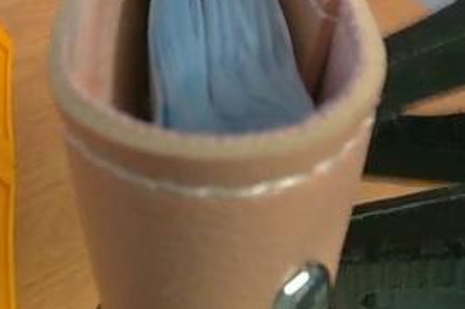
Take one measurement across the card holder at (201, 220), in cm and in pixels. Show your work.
True size ≈ 2.0 cm
Edges: (65, 137), (350, 205)
Apparent size = √((350 − 65)² + (205 − 137)²) = 293 px
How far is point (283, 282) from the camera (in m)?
0.043
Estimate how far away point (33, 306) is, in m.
0.403
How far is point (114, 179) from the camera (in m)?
0.039
